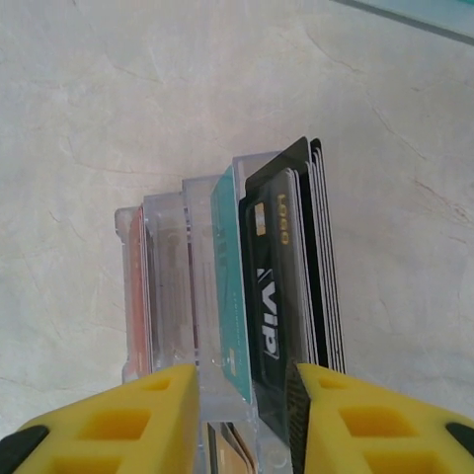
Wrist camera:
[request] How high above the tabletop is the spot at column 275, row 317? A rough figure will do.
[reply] 111 mm.
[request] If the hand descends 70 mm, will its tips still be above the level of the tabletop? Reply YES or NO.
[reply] YES.
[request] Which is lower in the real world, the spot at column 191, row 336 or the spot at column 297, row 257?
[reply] The spot at column 191, row 336.
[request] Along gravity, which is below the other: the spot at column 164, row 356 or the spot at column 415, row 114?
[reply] The spot at column 415, row 114.
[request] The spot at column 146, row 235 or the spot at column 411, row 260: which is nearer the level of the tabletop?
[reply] The spot at column 411, row 260.
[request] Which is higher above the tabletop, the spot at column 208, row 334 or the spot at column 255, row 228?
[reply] The spot at column 255, row 228.
